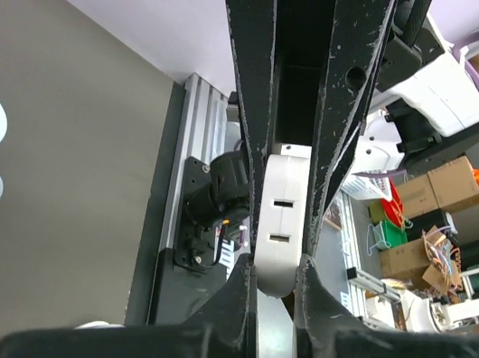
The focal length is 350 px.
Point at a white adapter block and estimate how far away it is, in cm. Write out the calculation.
Location: (281, 223)
Endpoints: (273, 295), (289, 156)
Apparent span = √((289 − 273)² + (295 − 156)²) = 140 px
Physical span ≈ 5.4 cm
Depth = focal length × physical span / apparent span = 350 × 5.4 / 140 = 13.5 cm
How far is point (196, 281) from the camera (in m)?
0.522
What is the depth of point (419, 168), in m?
0.480
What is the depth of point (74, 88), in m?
0.482
